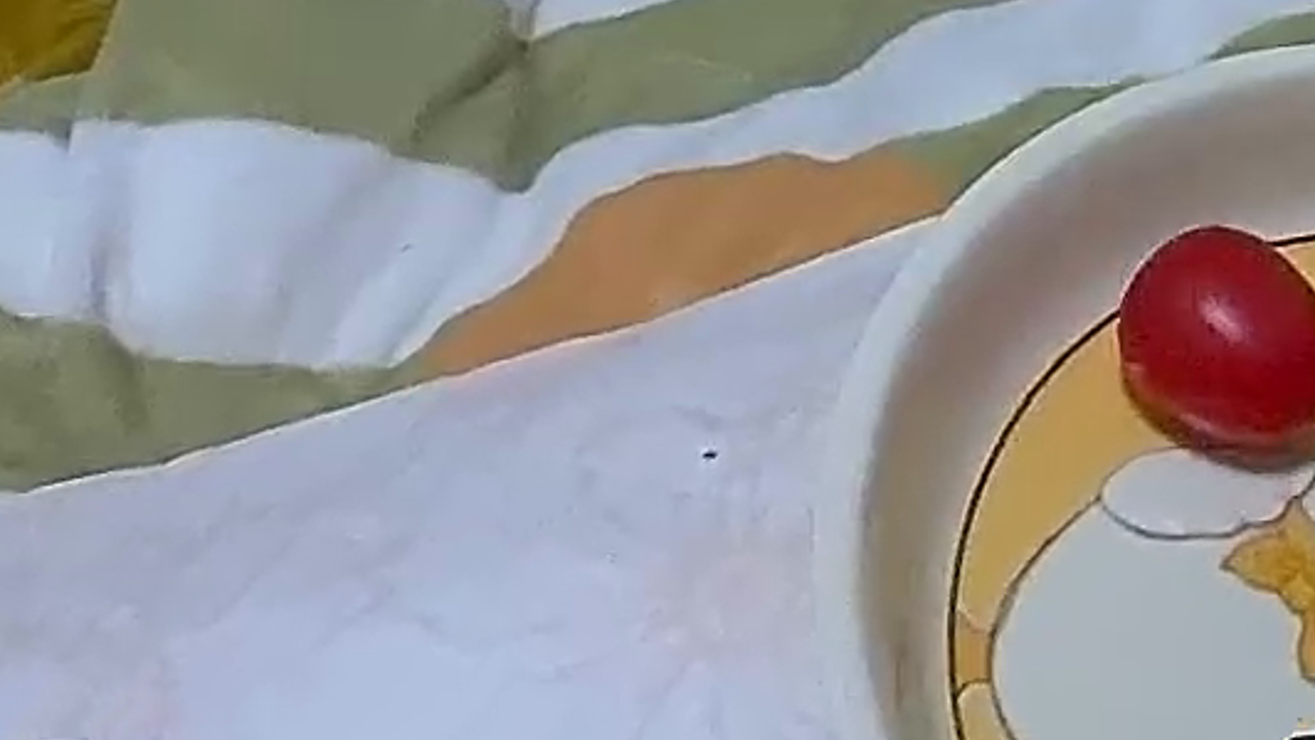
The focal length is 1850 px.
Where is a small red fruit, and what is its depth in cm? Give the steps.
Position in the image: (1227, 334)
Endpoints: (1143, 262), (1311, 430)
Span in the image = √((1311 − 1143)² + (430 − 262)²) = 238 px
Real span ≈ 3.5 cm
Depth = focal length × real span / span in the image = 1850 × 3.5 / 238 = 27.2 cm
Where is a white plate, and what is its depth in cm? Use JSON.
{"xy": [1296, 146], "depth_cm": 28.7}
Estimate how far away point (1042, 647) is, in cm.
25.3
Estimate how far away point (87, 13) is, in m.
0.580
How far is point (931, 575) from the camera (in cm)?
25.0
